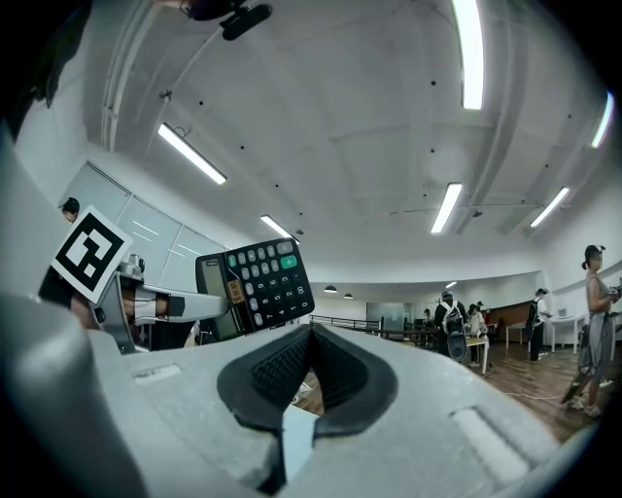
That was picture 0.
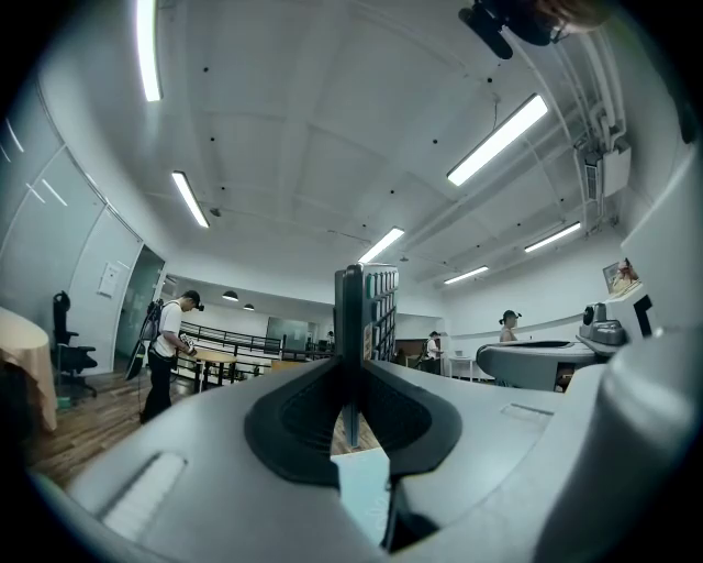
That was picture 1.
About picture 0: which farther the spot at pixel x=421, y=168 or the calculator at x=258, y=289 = the spot at pixel x=421, y=168
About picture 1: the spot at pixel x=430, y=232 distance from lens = 324 centimetres
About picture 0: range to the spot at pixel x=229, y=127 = 184 centimetres
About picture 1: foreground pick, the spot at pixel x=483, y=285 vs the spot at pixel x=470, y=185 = the spot at pixel x=470, y=185
